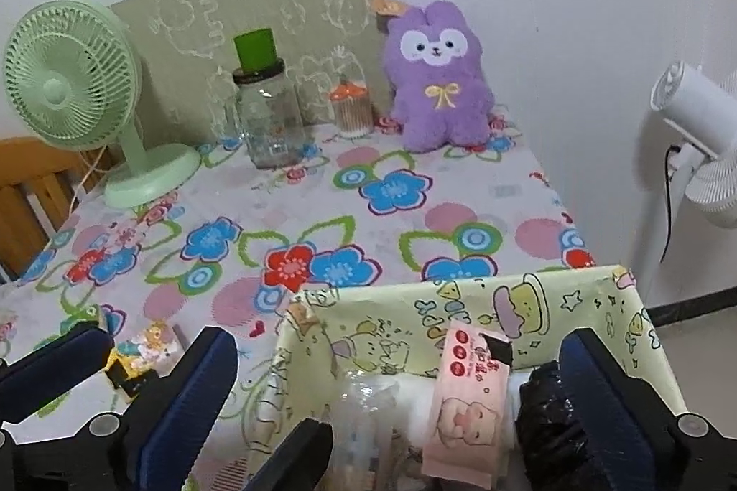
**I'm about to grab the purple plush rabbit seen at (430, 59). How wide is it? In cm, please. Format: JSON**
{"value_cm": 11.8}

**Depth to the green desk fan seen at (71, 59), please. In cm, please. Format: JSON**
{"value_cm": 39.5}

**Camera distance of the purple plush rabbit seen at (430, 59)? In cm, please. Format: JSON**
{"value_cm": 54.9}

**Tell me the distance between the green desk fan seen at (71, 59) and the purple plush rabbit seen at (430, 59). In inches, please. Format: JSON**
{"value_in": 17.9}

